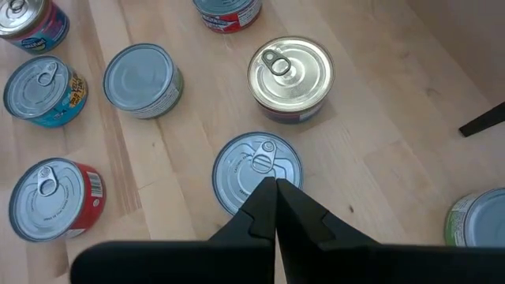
The side of the image the red-sided tin at <57, 203> must move toward to reach the silver-lidded tin at <258, 156> is the right.
Taking the blue-lidded tin at <46, 89> as reference, the silver-lidded tin at <258, 156> appears on the right side in the photo.
The answer for where the silver-lidded tin at <258, 156> is vertically in the image relative to the red-sided tin at <57, 203> is up.
Toward the silver-lidded tin at <258, 156>, the blue-lidded tin at <46, 89> must move in the image in this vertical direction: down.
